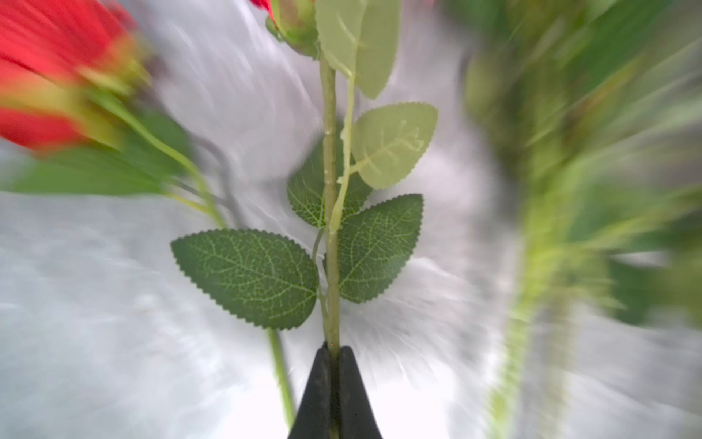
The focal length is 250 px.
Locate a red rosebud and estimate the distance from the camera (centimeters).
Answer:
[293, 22], 8.7 centimeters

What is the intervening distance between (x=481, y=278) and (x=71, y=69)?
0.226m

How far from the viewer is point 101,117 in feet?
0.418

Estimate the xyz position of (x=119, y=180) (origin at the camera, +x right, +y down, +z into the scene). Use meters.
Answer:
(-0.097, -0.018, 0.109)

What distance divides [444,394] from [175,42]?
253 mm

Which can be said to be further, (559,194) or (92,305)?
(92,305)

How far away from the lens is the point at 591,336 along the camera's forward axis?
126 millimetres

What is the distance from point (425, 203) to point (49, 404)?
0.232 m

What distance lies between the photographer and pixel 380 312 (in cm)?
13.2

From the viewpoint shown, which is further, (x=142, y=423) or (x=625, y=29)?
(x=142, y=423)

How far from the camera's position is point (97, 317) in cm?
13.8

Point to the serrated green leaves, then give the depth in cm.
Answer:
(247, 277), 8.9 cm

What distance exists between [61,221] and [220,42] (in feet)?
0.463

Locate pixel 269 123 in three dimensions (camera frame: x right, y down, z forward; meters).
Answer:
(-0.041, -0.057, 0.150)

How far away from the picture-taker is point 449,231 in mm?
136

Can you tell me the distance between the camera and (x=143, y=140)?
0.446 feet

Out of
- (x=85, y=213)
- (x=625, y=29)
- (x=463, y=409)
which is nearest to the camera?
(x=625, y=29)

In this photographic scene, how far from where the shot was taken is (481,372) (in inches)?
4.95

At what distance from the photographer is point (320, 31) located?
0.075 metres
